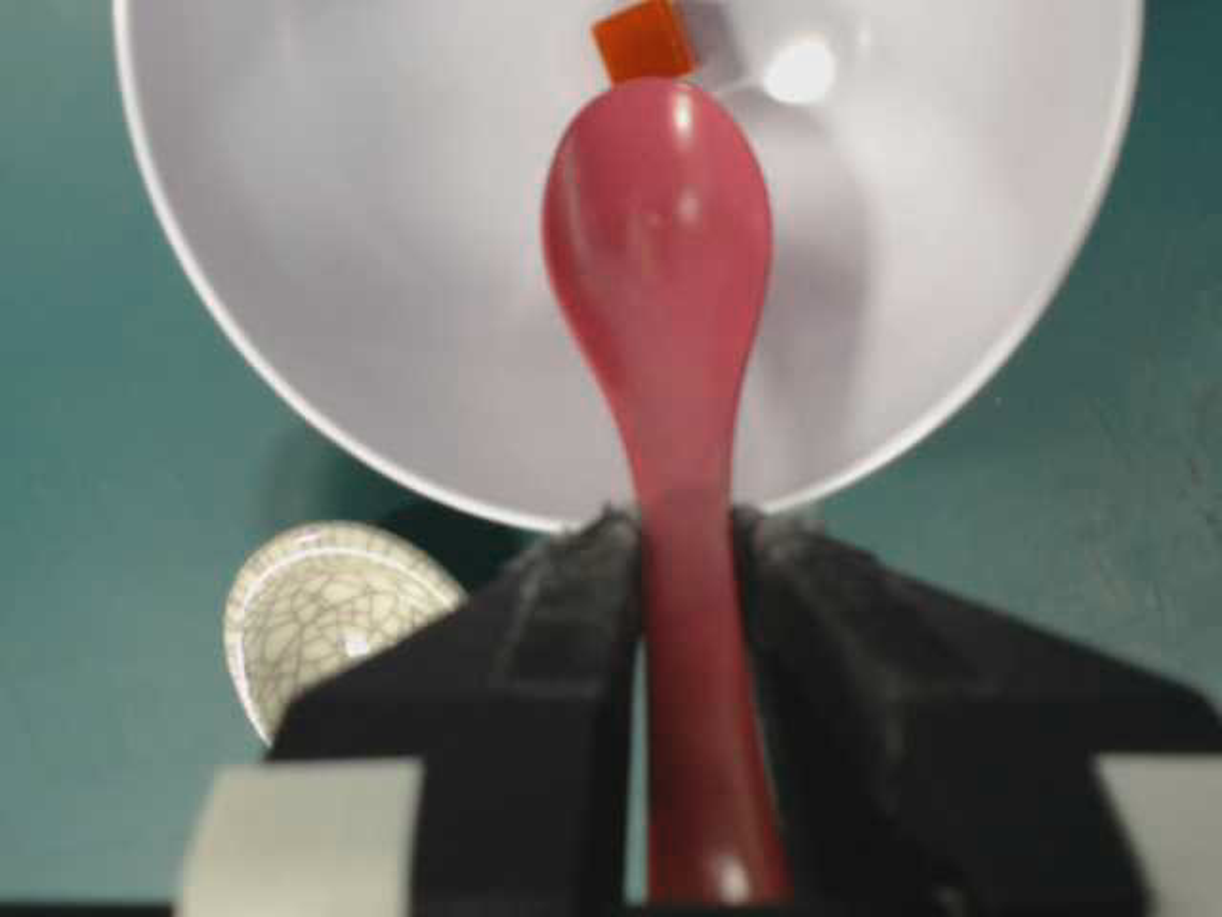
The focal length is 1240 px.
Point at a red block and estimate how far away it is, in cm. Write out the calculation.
Position in the image: (644, 41)
Edges: (601, 57), (686, 30)
Size in pixels = sqrt((686 - 601)**2 + (57 - 30)**2) = 89 px
Real size ~ 1.5 cm
Depth = focal length * real size / size in pixels = 1240 * 1.5 / 89 = 20.9 cm
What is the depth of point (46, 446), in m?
0.298
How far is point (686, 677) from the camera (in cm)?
14.7
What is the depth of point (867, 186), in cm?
21.6
